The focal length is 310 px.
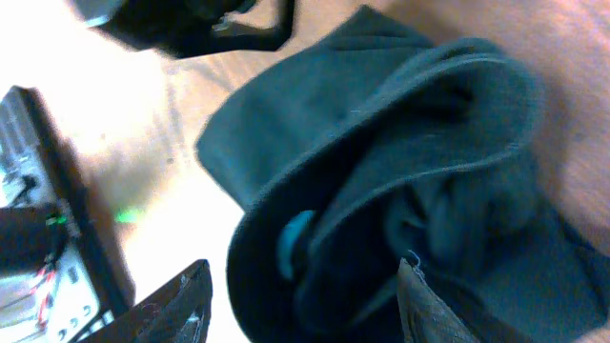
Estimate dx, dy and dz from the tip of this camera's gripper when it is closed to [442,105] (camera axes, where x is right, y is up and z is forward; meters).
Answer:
(0.067, 0.066, 0.052)

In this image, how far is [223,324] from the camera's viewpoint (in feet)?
0.81

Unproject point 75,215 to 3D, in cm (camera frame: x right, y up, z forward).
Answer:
(-22.4, -4.5, 30.3)

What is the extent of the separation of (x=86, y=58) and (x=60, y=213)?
0.587 ft

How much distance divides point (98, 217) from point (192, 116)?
5.86 inches

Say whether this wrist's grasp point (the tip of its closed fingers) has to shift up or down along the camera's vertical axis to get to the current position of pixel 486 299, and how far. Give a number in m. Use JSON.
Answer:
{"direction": "down", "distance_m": 0.033}

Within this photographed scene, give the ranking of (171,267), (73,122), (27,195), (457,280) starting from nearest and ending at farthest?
(457,280) → (171,267) → (27,195) → (73,122)

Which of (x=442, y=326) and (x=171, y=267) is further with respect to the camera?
(x=171, y=267)

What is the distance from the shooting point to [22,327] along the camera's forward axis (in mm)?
279

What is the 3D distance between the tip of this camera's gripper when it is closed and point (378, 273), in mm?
83

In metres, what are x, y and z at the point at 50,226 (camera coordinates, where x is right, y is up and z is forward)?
(-0.231, -0.052, 0.281)

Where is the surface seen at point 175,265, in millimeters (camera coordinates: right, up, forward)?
(-111, -83, 270)

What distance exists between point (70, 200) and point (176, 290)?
31.3 cm

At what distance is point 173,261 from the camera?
271mm

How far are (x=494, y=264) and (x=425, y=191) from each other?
2.24 inches

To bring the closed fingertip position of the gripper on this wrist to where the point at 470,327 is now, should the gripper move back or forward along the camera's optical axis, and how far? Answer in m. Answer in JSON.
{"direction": "back", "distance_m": 0.036}

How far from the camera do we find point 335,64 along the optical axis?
7.05 inches

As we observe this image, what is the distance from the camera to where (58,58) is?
0.37 meters

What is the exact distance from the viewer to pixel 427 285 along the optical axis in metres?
0.08

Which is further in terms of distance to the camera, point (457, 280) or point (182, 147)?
point (182, 147)

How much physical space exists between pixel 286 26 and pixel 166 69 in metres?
0.21

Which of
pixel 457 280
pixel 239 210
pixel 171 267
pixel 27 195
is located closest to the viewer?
pixel 457 280

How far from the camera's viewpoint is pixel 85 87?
1.127 ft

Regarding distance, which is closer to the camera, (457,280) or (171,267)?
(457,280)

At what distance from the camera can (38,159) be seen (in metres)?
0.32

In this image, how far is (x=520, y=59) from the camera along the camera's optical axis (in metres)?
0.19

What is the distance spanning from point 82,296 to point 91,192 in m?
0.11
